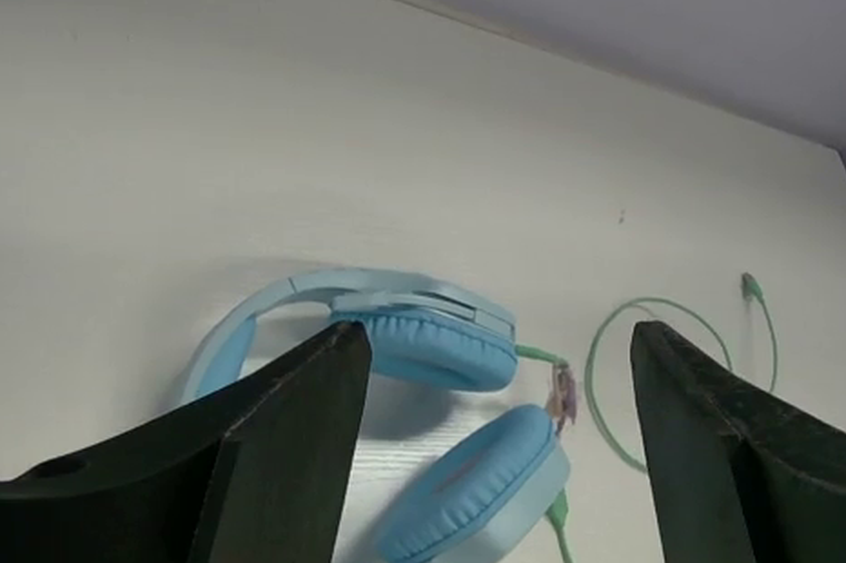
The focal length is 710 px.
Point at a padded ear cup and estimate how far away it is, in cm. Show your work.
Pixel: (480, 473)
Opposite edges: (386, 561), (545, 415)
Apparent size = √((545 - 386)² + (561 - 415)²) = 216 px
Actual size ≈ 11.2 cm
Distance from the camera = focal length × actual size / apparent size = 710 × 11.2 / 216 = 36.8 cm
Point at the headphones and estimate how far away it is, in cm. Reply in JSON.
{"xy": [436, 335], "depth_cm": 38.7}
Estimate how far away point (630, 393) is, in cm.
56.7
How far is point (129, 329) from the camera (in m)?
0.390
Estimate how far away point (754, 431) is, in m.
0.086
